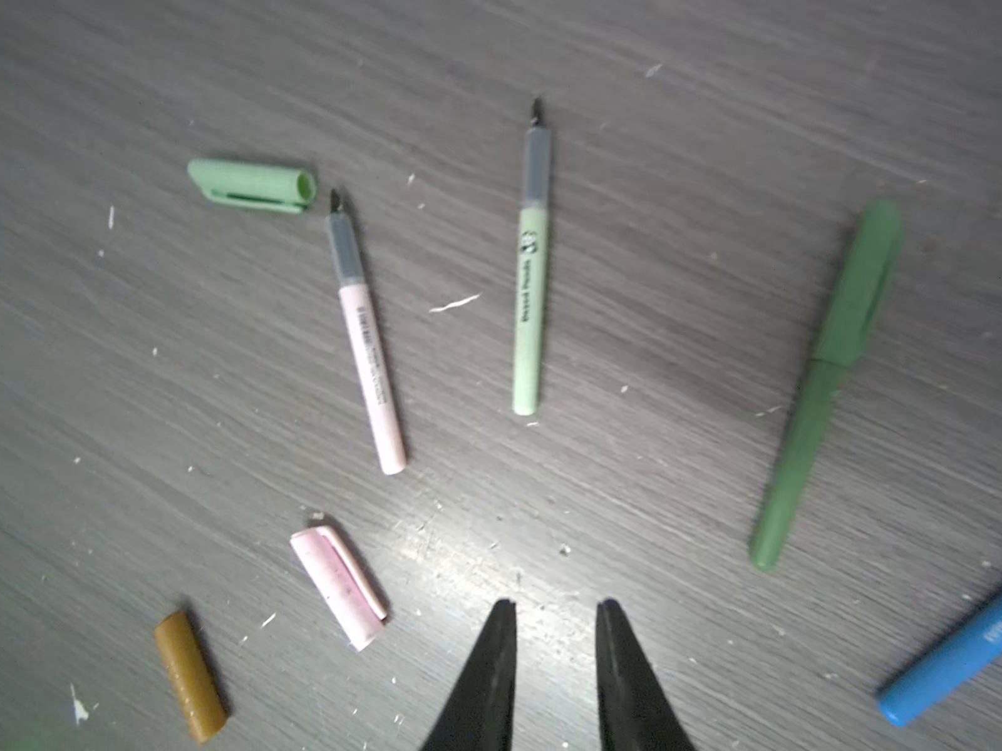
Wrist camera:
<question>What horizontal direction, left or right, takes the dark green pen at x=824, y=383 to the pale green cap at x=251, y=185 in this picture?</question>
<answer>Left</answer>
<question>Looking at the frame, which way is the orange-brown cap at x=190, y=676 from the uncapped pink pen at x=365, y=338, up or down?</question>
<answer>Down</answer>
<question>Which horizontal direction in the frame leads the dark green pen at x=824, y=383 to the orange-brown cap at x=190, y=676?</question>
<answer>Left</answer>
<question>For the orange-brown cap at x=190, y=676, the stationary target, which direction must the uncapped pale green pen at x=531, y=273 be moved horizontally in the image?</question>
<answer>Left</answer>
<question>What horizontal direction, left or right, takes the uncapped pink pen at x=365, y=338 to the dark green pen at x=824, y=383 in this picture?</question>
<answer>Right</answer>
